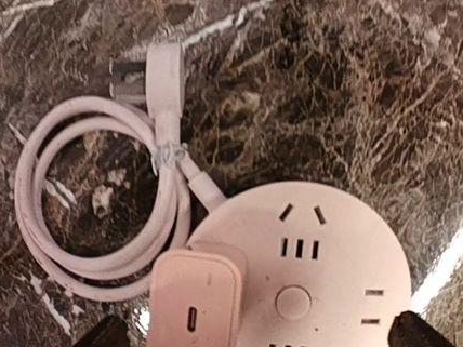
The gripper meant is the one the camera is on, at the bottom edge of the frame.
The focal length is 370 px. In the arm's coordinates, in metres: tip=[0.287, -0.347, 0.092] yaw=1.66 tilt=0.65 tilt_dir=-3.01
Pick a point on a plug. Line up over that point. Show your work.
Plug: at (196, 288)
Where the gripper would land: (268, 302)
Error right in the image ~ -0.021 m
Error up in the image ~ 0.013 m
Image right, in the arm's axes = (cos(yaw), sin(yaw)) = (cos(1.66), sin(1.66)) = (-0.089, 0.996)
Image up, in the arm's axes = (-sin(yaw), cos(yaw)) = (-0.996, -0.089)
Move = error right * image right + error up * image up = -0.021 * (-0.089, 0.996) + 0.013 * (-0.996, -0.089) = (-0.011, -0.022) m
New position = tip + move = (0.287, -0.347) + (-0.011, -0.022) = (0.276, -0.369) m
Length of the move = sqrt((-0.011)**2 + (-0.022)**2) = 0.025 m
Already lined up (within 0.02 m)? 0.025 >= 0.02, so no
